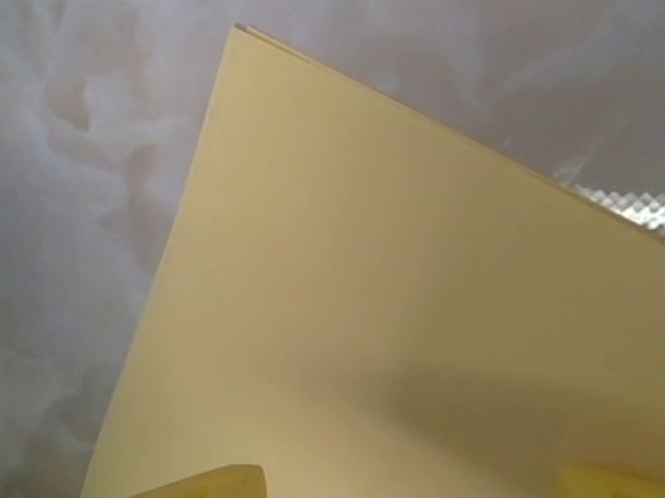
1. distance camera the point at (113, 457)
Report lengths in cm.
The depth is 14.6 centimeters.
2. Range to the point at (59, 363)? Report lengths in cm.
Estimated at 15.2 centimeters.
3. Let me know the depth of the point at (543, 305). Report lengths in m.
0.092 meters or so.
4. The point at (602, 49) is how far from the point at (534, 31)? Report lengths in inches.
The distance is about 0.4 inches.
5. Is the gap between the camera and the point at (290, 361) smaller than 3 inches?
No
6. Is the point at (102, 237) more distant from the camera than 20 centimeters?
No
